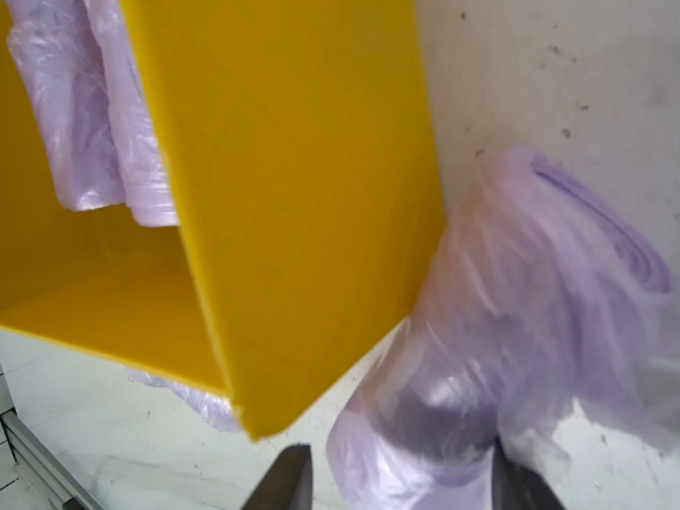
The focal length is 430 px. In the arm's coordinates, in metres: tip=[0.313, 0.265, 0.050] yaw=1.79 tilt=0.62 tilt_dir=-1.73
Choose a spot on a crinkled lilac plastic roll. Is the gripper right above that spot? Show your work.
Crinkled lilac plastic roll: at (408, 456)
Where the gripper would land: (406, 466)
Gap right in the image ~ 0.001 m
Gap up in the image ~ 0.003 m
Image right, in the arm's axes = (cos(yaw), sin(yaw)) = (cos(1.79), sin(1.79)) = (-0.217, 0.976)
Image up, in the arm's axes = (-sin(yaw), cos(yaw)) = (-0.976, -0.217)
Move = gap right * image right + gap up * image up = 0.001 * (-0.217, 0.976) + 0.003 * (-0.976, -0.217) = (-0.003, 0.000) m
Target = tip + move = (0.313, 0.265) + (-0.003, 0.000) = (0.310, 0.265) m
Distance to move = sqrt((-0.003)**2 + 0.000**2) = 0.003 m
Lined up (within 0.02 m)? 0.003 < 0.02, so yes
